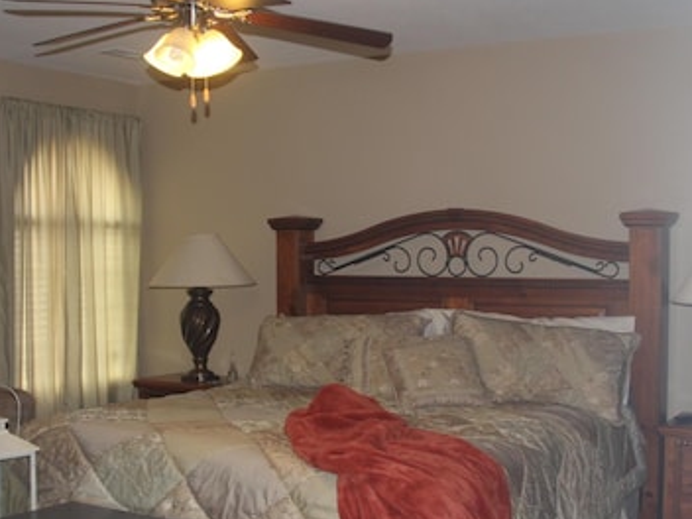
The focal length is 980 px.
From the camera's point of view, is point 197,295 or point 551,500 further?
point 197,295

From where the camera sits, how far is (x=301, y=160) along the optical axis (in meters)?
5.86

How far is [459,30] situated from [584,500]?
238 cm

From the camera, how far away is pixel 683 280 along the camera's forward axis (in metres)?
4.80

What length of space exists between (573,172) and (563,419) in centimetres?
152

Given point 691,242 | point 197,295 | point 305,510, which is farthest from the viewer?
point 197,295

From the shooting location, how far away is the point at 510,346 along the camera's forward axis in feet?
14.8

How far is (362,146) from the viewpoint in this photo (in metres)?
5.65

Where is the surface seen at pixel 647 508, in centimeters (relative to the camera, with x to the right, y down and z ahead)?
(140, 116, 466)

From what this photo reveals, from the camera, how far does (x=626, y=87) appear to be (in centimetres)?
493

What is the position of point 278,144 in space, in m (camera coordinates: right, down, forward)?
(-0.41, -0.69, 5.93)

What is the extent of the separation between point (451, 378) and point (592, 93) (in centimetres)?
166

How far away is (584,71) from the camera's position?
5.03 meters

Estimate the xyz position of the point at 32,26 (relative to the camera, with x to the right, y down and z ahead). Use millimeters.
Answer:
(-1548, -1151, 4784)

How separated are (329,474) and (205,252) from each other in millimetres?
2622

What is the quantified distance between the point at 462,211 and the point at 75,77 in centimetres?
256

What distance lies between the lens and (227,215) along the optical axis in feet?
20.1

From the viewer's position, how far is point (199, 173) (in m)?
6.24

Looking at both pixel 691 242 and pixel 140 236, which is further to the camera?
pixel 140 236

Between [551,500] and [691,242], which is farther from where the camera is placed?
[691,242]

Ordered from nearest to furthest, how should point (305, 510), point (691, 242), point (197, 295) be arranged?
point (305, 510) < point (691, 242) < point (197, 295)

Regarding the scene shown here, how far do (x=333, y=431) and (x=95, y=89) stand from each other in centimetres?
352

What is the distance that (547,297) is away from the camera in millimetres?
5024
